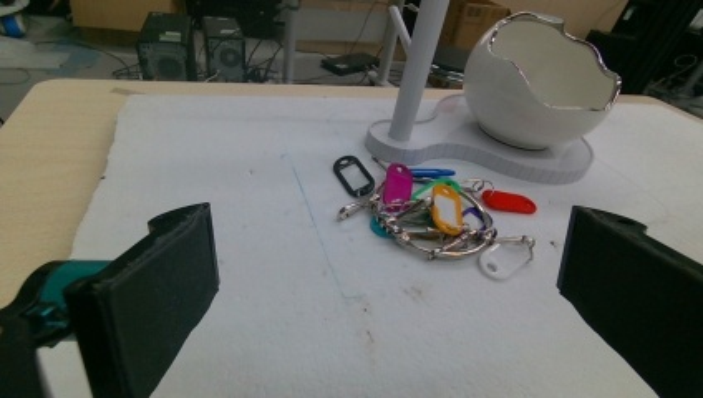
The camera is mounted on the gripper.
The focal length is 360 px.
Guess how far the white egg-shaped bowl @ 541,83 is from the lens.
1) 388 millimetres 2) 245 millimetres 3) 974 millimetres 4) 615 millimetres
1)
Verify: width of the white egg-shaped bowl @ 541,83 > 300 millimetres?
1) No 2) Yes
1)
